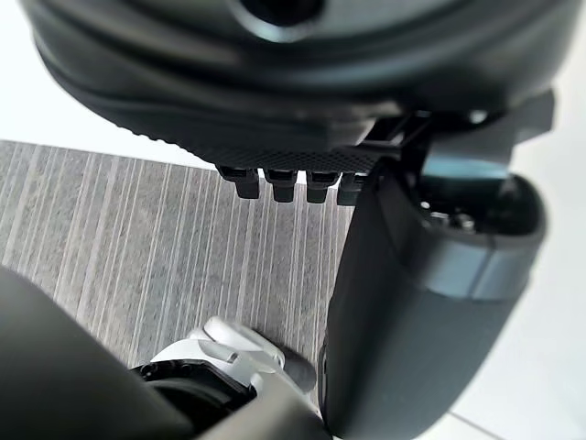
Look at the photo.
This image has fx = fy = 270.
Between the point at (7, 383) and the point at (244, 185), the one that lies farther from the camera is the point at (244, 185).
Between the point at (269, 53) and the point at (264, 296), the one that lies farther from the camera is the point at (264, 296).
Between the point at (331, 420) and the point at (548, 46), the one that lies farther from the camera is the point at (331, 420).
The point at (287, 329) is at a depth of 0.649m.
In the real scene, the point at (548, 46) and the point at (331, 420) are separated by 0.087m, point to point.
